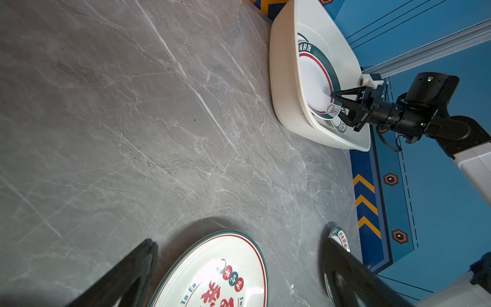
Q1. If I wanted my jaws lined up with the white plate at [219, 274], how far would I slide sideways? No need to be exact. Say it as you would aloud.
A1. Left: three centimetres

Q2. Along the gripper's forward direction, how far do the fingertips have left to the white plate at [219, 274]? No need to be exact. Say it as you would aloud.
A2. Nine centimetres

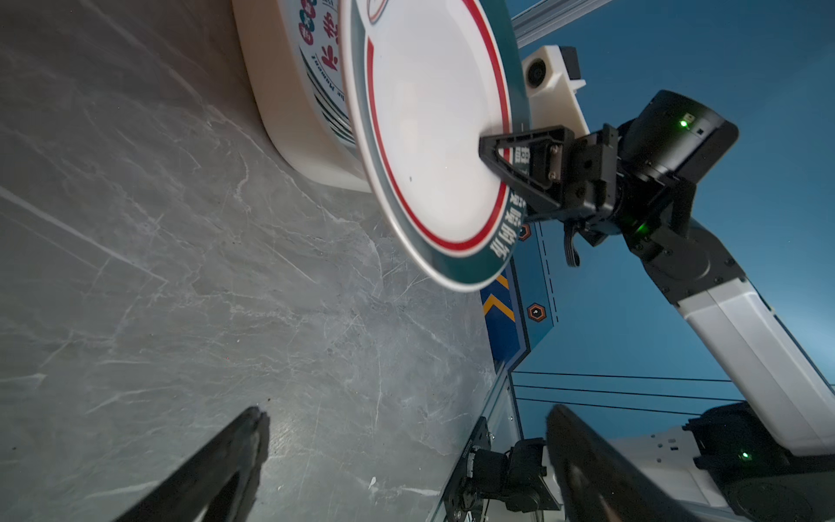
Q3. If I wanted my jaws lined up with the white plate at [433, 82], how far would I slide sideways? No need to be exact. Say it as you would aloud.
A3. Right: two centimetres

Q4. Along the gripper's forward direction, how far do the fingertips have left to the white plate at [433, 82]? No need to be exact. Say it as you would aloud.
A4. Fifteen centimetres

